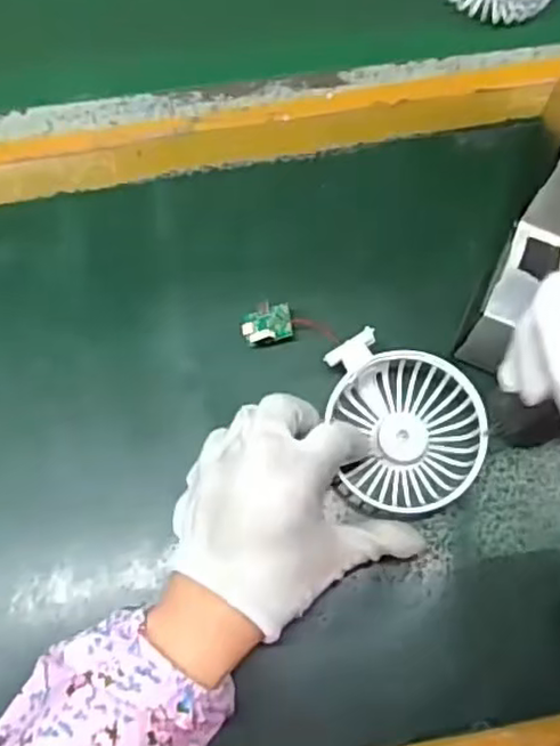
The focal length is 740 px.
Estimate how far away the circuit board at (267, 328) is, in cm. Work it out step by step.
Edges: (240, 327), (294, 327)
Physical span ≈ 3.2 cm
Apparent span = 294 − 240 = 54 px
Depth = focal length × physical span / apparent span = 740 × 3.2 / 54 = 43.9 cm
